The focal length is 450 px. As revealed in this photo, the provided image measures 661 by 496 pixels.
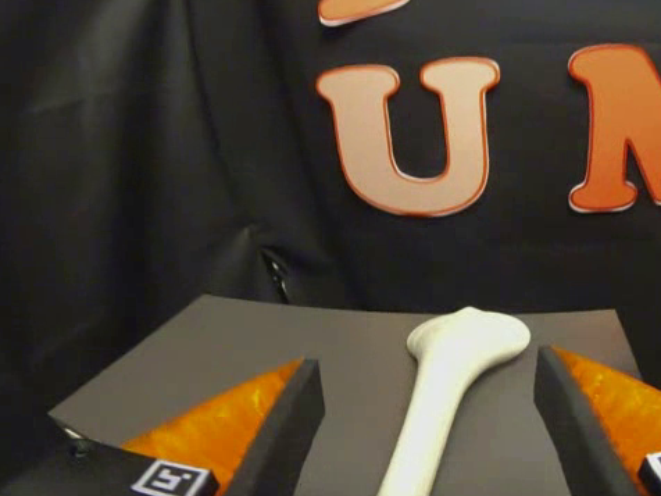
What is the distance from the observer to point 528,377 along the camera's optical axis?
376 mm

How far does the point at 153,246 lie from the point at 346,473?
664 millimetres

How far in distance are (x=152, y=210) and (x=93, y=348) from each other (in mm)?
323

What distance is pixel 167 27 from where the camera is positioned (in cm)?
83.9

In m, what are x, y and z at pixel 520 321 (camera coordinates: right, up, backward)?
(0.187, -0.091, -0.429)

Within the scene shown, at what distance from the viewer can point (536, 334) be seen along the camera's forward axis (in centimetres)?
43.8

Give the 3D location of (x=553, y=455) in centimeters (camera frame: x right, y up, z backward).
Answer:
(15.4, -18.8, -28.2)

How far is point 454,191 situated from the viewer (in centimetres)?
80.3

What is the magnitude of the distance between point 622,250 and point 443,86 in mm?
469

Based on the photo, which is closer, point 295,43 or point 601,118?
point 601,118

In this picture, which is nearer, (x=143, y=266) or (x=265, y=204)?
(x=143, y=266)

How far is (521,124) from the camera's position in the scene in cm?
67.8

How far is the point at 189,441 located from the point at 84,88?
77.9 centimetres

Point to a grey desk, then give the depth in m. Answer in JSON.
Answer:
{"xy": [356, 363], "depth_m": 0.450}

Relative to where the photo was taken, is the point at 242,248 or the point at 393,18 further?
the point at 242,248

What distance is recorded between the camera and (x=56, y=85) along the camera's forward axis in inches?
24.19

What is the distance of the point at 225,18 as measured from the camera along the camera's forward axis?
33.84 inches

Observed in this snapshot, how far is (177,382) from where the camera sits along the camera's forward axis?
0.444m
